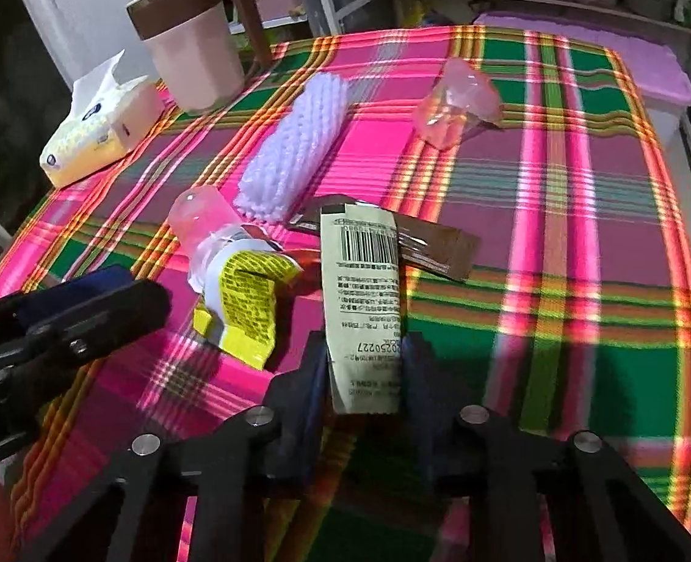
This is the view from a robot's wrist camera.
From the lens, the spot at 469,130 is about 20.0cm away.
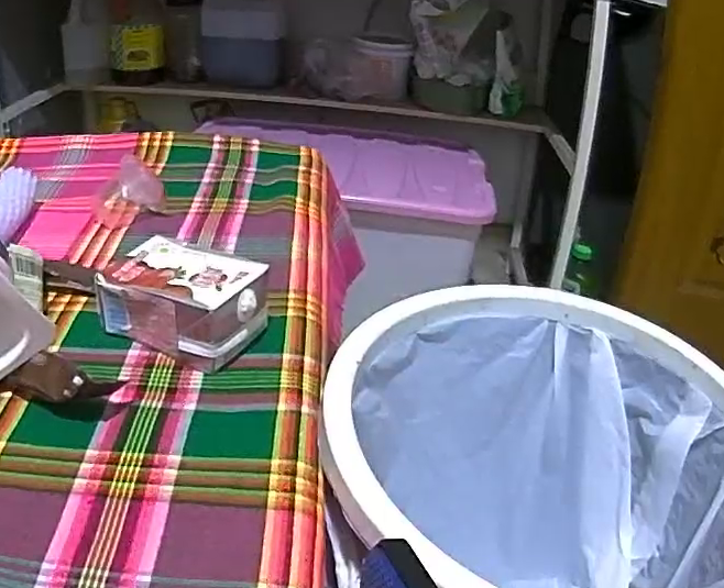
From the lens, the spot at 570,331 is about 39.9cm away.
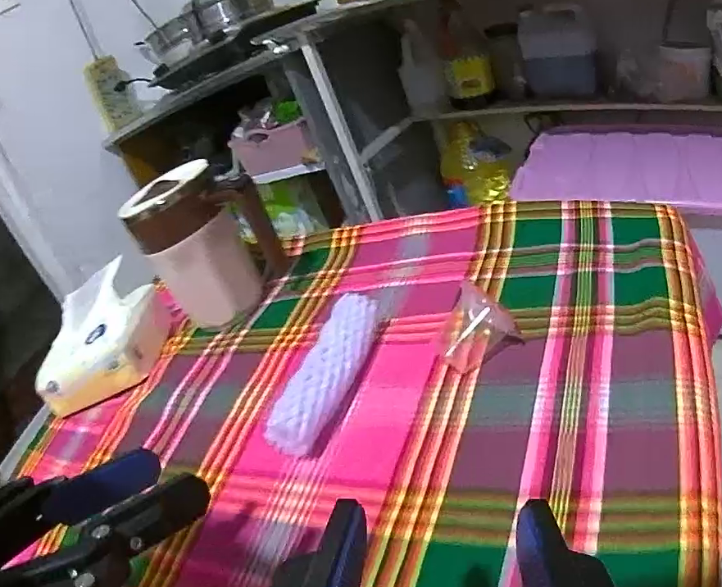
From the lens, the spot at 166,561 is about 25.6cm away.
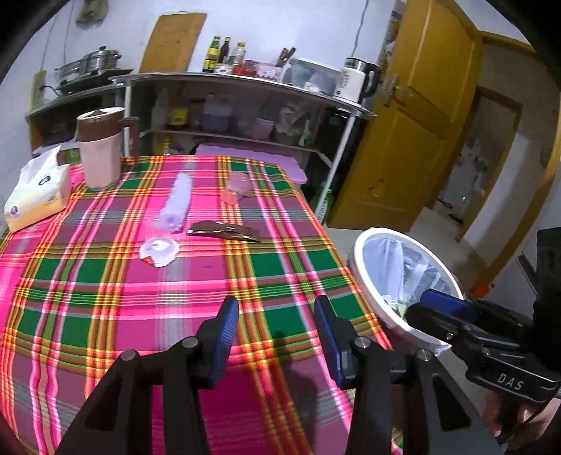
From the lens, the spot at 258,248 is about 26.7cm away.
